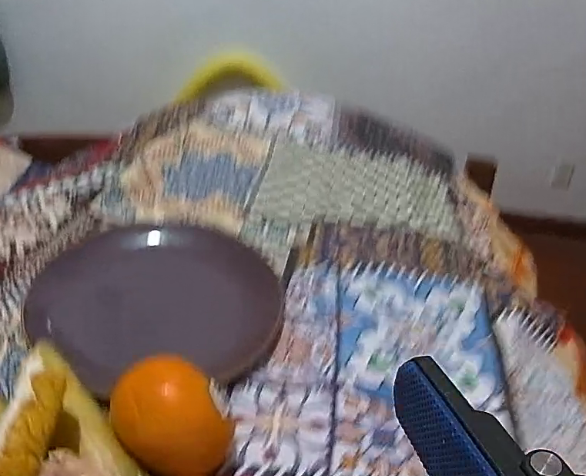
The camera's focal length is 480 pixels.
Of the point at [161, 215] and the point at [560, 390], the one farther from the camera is the point at [161, 215].
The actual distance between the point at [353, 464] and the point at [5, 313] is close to 27.2cm.
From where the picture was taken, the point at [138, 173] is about 55.9cm away.
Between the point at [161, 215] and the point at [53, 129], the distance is 141.5cm.
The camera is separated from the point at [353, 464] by 24.8cm.
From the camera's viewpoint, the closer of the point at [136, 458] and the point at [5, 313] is the point at [136, 458].
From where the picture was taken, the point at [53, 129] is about 163.6cm away.
